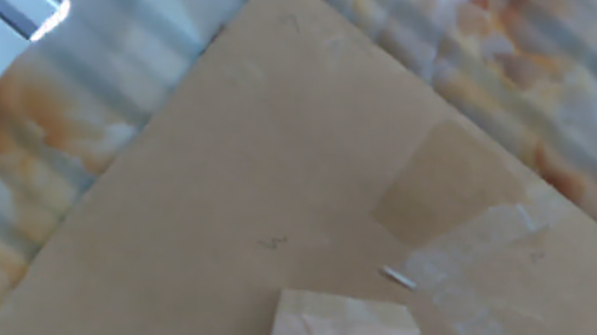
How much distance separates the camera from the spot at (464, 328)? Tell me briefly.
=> Maybe 370 millimetres.
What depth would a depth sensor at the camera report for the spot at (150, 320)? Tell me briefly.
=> Somewhere near 375 millimetres.
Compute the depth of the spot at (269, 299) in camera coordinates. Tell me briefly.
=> The spot at (269, 299) sits about 372 millimetres away.
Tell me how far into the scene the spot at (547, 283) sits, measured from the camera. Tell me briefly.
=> Estimated at 370 millimetres.
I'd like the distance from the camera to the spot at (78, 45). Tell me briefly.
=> Around 383 millimetres.
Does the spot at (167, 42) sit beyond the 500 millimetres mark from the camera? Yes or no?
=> No.
